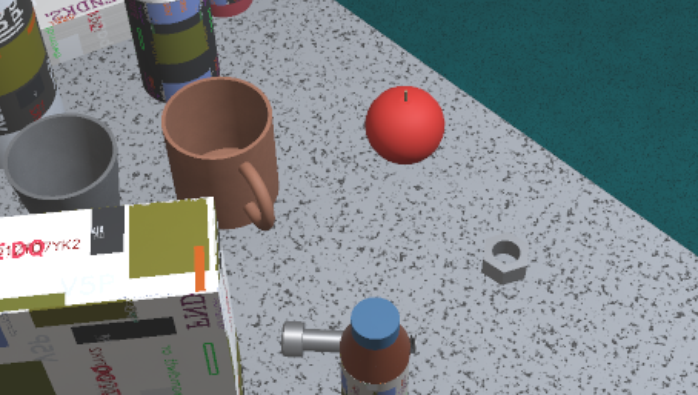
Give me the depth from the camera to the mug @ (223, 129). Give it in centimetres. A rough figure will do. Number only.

91

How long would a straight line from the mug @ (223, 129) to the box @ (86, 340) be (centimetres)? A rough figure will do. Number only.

32

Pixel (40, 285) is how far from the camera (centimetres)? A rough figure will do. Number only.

60

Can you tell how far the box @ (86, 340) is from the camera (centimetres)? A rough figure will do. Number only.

62

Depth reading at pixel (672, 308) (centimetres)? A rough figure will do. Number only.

83

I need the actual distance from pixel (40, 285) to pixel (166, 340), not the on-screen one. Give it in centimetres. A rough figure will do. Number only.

8

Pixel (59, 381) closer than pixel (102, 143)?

Yes

